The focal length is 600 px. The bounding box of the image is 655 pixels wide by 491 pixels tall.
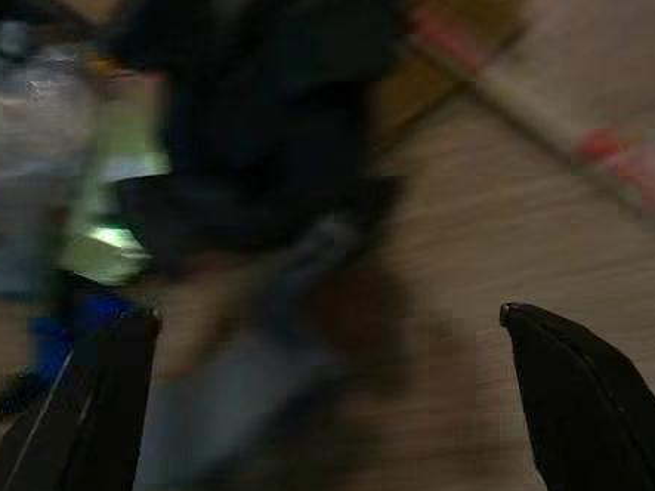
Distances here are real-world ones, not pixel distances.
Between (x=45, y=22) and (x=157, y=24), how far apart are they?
14.2cm

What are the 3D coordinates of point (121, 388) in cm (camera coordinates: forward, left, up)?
(8.4, 2.9, -2.0)

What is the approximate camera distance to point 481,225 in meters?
0.20

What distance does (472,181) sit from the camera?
20.4 centimetres

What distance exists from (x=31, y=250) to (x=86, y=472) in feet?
0.53

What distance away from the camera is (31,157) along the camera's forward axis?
0.18 metres

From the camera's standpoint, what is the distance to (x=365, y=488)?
18.3 centimetres

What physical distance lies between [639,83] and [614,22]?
2.4 centimetres

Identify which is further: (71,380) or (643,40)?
(643,40)

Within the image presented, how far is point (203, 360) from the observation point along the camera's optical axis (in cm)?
20.7

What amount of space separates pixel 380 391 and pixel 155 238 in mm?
84

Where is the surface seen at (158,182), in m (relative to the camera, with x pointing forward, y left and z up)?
(0.175, 0.050, 0.019)

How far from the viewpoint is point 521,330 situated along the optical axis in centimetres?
10.0

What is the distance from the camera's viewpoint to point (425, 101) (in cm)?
21.1

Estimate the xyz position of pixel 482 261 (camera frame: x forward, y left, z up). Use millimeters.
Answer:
(195, -49, -5)

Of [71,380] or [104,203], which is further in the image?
[104,203]

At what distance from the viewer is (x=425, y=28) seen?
218 mm

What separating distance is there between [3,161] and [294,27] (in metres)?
0.10

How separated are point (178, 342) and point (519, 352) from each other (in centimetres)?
14.0

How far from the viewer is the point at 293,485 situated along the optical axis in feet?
0.62

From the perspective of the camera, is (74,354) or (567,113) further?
(567,113)
